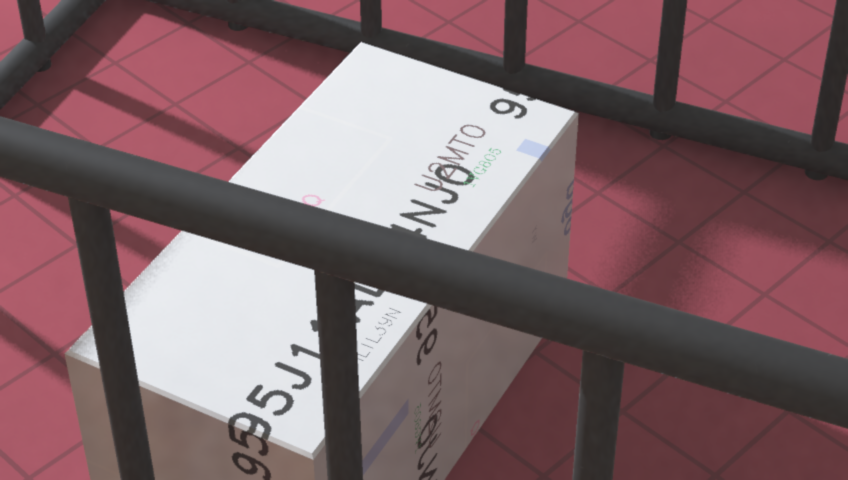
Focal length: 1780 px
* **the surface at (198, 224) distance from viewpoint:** 30.8 cm
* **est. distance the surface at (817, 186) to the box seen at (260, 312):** 21.0 cm
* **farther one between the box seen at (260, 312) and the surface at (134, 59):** the surface at (134, 59)
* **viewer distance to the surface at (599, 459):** 30.8 cm
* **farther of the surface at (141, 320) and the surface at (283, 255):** the surface at (141, 320)
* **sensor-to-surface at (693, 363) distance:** 28.1 cm
